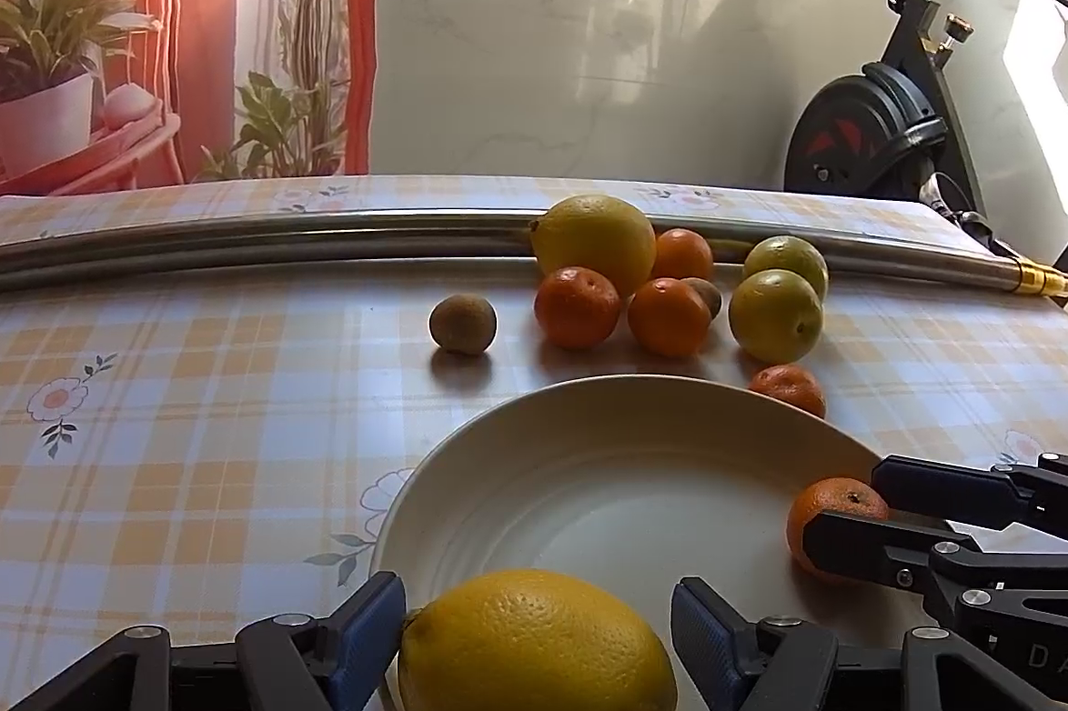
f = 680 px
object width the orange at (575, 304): 3.8 centimetres
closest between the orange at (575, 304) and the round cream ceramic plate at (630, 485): the round cream ceramic plate
